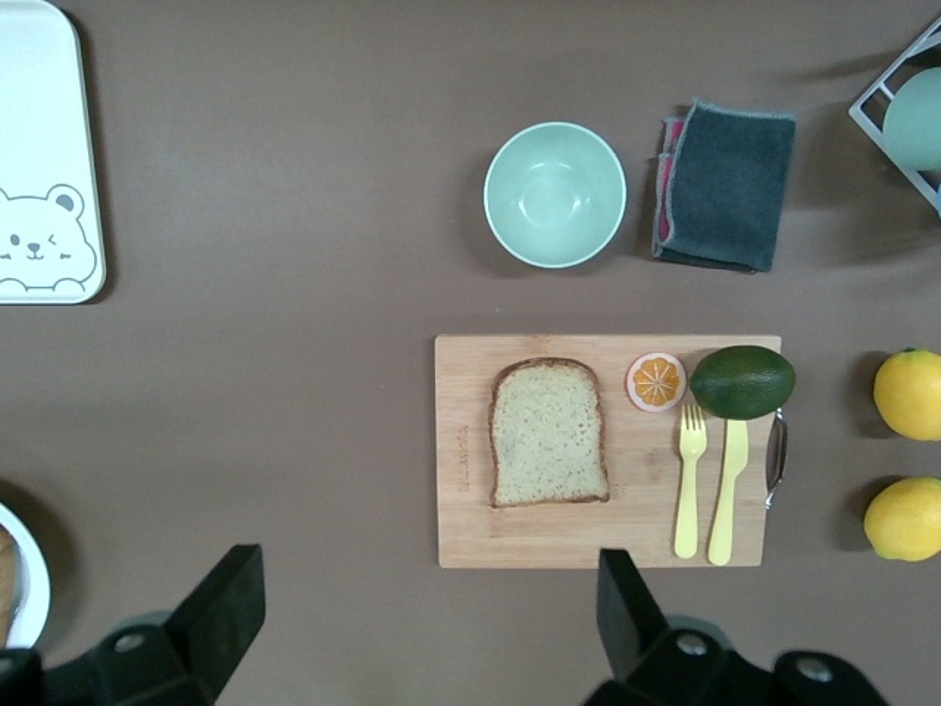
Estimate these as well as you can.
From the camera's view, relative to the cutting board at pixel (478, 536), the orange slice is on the right.
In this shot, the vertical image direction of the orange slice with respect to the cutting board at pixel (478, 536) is up.
